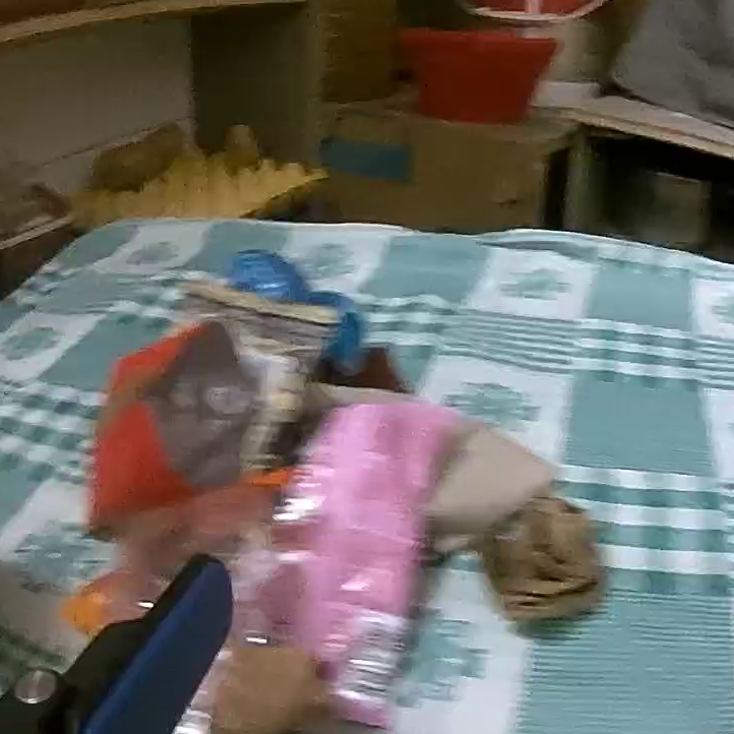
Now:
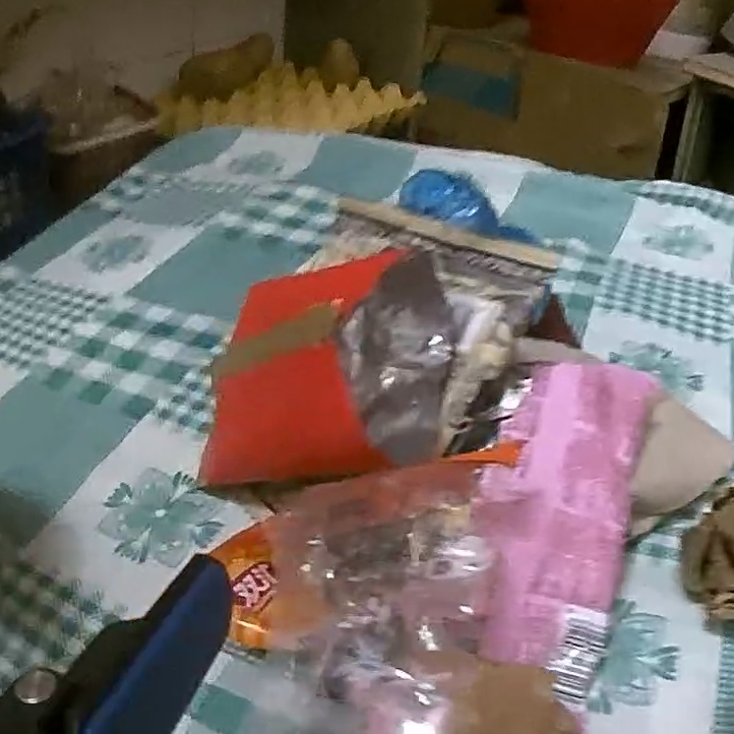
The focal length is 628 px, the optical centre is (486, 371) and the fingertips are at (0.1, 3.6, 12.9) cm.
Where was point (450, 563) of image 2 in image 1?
[252, 579]
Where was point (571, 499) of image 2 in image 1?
[364, 520]
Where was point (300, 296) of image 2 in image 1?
[146, 367]
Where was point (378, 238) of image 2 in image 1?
[211, 313]
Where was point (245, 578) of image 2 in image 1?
[115, 601]
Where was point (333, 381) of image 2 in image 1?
[160, 435]
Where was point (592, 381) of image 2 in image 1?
[384, 418]
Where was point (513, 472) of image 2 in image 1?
[308, 499]
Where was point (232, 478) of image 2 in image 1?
[105, 521]
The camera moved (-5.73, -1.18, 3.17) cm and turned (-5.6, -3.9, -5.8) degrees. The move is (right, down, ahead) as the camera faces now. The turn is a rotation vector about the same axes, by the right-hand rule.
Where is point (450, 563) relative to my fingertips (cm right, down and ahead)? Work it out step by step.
In image 1: (252, 579)
Lens distortion: too large to triangulate
Depth: about 15.0 cm
Right of the camera: about -0.9 cm
Down from the camera: about 4.8 cm
From the fingertips = (right, down, depth) - fingertips = (-0.9, 4.8, 15.0) - (0.1, 3.6, 12.9) = (-1.0, 1.2, 2.1) cm
Would closing now pinch that exact spot? no
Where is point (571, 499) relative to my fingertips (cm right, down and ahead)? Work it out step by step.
In image 1: (364, 520)
Lens distortion: small
With the camera's turn undone = (364, 520) rotated by (5.6, 3.9, 5.8) degrees = (399, 445)
Disparity in x = 399 - 571 = -172 px
Pixels from centre = 399 - 486 = -87 px
Depth = (focal length * move right - pixels from centre * move ahead) / disparity = (628 * (-5.73) - (-87) * 3.17) / (-172) = (-3598.44 - (-275.79)) / (-172) = -3322.65 / (-172) = 19.3 cm
Right of the camera = (x - centre x) * depth / focal length = (571 - 486) * 19.3 / 628 = 2.6 cm
Down from the camera = (y - centre y) * depth / focal length = (499 - 371) * 19.3 / 628 = 3.9 cm
From the fingertips = (right, down, depth) - fingertips = (2.6, 3.9, 19.3) - (0.1, 3.6, 12.9) = (2.5, 0.3, 6.4) cm
Would closing now pinch that exact spot? no
